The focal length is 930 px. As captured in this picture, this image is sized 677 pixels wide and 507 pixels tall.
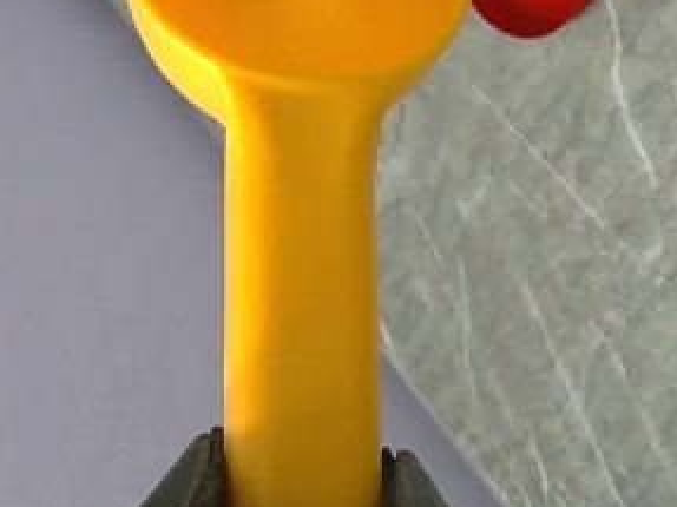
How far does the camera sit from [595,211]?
377mm

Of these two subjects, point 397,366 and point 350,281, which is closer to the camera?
point 350,281

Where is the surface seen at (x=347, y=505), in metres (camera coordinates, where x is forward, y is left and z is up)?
(0.128, -0.001, -0.036)

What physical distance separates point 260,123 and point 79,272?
1.516ft

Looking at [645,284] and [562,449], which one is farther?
[562,449]

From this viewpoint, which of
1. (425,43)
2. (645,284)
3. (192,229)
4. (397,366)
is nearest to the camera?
(425,43)

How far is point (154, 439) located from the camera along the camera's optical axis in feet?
1.747

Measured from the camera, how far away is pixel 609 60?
343mm

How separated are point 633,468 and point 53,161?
1.326 ft

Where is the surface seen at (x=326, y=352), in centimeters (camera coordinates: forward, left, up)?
(13.2, 0.2, -1.4)

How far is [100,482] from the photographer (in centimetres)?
51.0

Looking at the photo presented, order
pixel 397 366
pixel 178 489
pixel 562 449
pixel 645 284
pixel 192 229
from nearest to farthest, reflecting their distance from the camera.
1. pixel 178 489
2. pixel 645 284
3. pixel 562 449
4. pixel 397 366
5. pixel 192 229

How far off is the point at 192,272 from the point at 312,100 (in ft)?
1.537

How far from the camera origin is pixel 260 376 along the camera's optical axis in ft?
0.428

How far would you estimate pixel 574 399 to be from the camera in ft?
1.424

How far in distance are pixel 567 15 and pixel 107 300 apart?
33.9 cm

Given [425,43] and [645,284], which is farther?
[645,284]

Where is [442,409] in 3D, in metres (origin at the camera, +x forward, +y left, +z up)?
(0.523, -0.060, -0.090)

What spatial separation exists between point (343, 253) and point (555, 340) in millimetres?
310

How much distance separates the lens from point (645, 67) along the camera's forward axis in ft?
1.092

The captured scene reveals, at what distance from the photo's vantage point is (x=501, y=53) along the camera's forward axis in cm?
38.2

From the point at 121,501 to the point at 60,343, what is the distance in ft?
0.337

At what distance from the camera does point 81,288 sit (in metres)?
0.568
